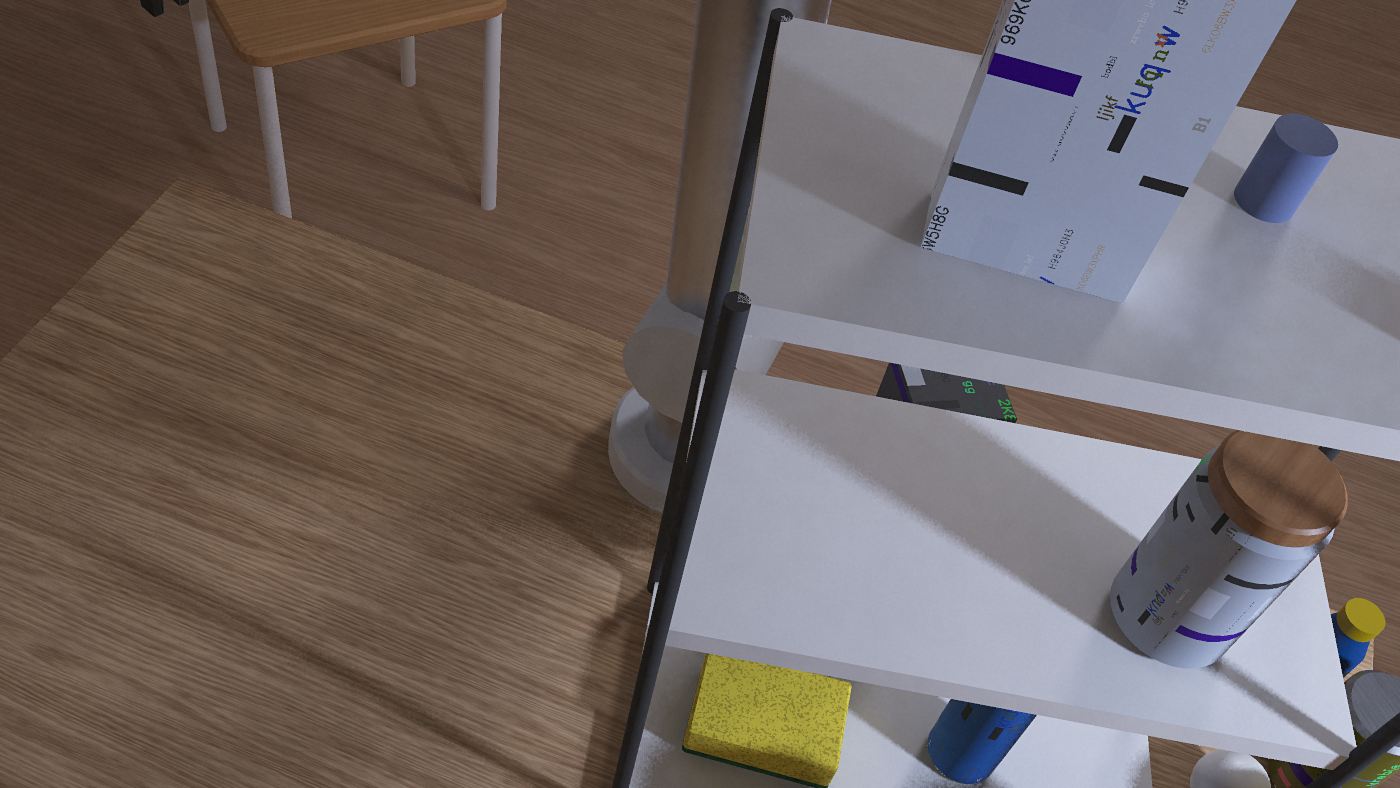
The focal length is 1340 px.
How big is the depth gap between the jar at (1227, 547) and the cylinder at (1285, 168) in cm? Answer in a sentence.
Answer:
Along the optical axis, the jar at (1227, 547) is offset behind the cylinder at (1285, 168) by 9.1 centimeters.
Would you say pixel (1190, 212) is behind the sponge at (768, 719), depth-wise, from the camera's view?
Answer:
No.
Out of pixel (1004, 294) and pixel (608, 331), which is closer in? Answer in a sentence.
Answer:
Of pixel (1004, 294) and pixel (608, 331), the shallower in depth is pixel (1004, 294).
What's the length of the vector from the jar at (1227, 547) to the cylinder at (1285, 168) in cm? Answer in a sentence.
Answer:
The jar at (1227, 547) and the cylinder at (1285, 168) sit about 19.6 centimeters from each other.
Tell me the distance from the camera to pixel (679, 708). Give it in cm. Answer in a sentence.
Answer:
The depth of pixel (679, 708) is 98.1 centimeters.
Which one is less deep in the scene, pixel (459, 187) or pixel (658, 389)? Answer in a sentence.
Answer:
From the camera's viewpoint, the closer of pixel (459, 187) and pixel (658, 389) is pixel (658, 389).
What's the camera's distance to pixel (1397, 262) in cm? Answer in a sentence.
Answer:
The camera's distance to pixel (1397, 262) comes out to 59.1 centimeters.
